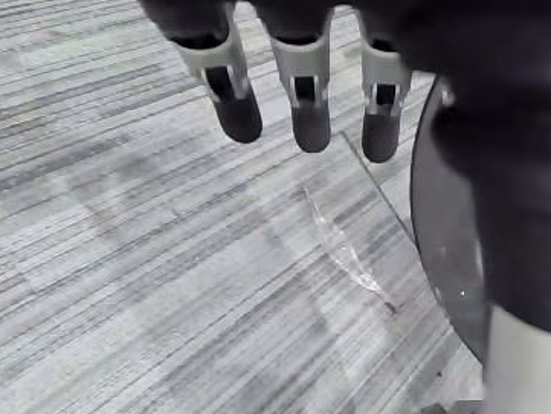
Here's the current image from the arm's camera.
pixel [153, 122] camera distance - 24 in
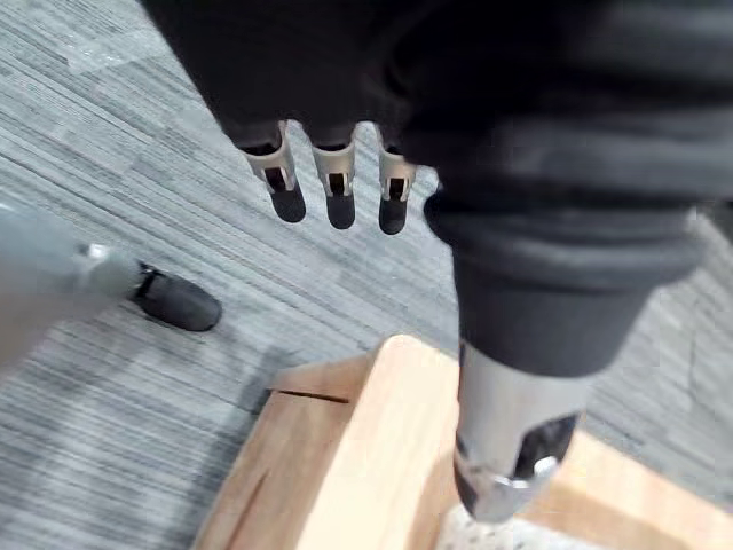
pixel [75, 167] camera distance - 20 in
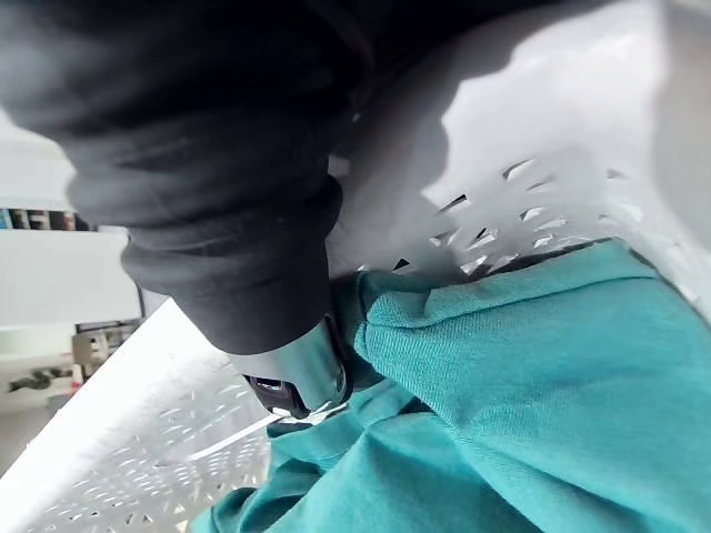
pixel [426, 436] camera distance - 3 in
